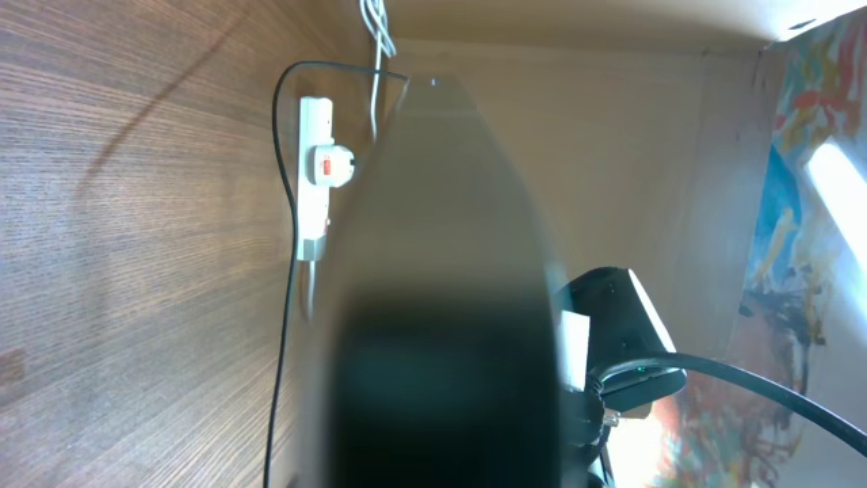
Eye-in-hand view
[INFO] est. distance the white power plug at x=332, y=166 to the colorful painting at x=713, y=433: 293 centimeters
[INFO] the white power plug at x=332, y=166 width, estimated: 5 centimeters
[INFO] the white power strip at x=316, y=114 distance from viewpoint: 53 centimeters
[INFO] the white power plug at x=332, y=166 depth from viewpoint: 52 centimeters
